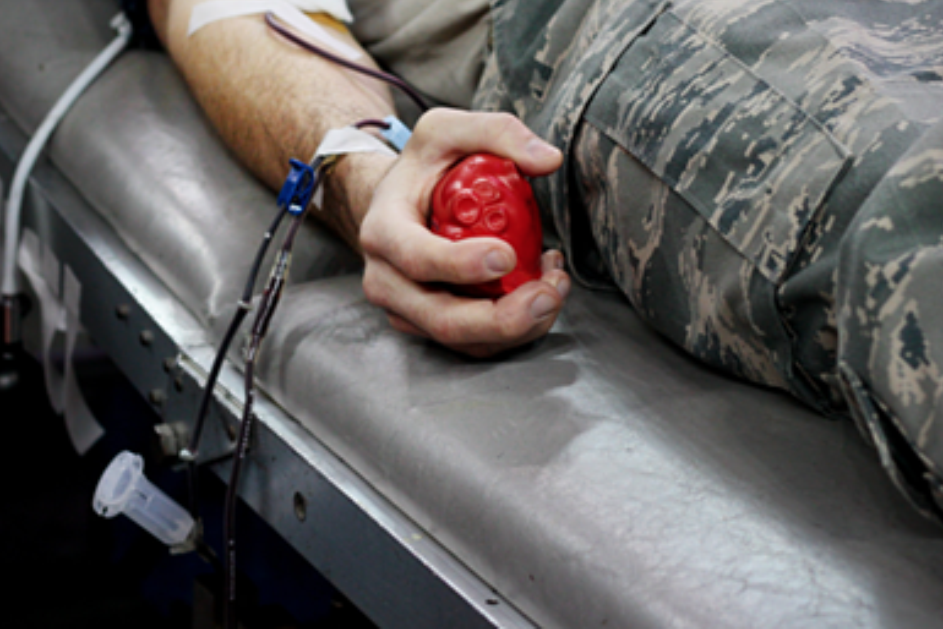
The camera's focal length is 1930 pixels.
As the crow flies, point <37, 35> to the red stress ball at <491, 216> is 50.8 centimetres.
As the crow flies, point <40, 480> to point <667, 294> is 119.5 centimetres.
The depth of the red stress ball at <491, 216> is 104.2 centimetres.
